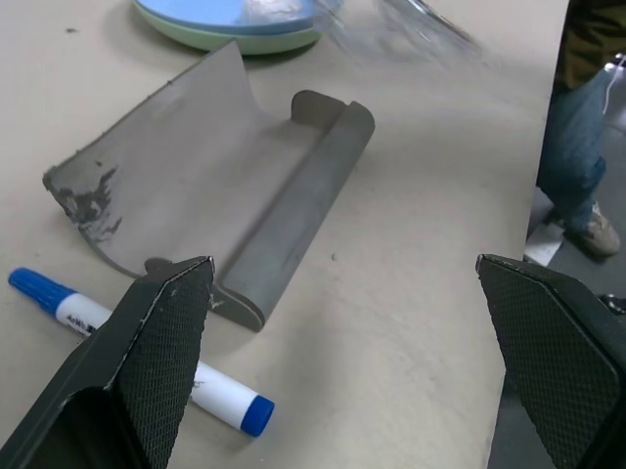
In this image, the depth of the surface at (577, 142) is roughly 87.0 cm.
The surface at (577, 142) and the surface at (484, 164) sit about 79.5 cm from each other.
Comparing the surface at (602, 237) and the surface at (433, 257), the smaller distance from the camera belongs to the surface at (433, 257).
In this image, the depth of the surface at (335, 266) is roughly 19.4 cm.
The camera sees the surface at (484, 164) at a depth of 26.2 cm.
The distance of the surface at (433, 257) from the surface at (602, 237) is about 123.0 cm.
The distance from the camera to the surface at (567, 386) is 6.7 cm.
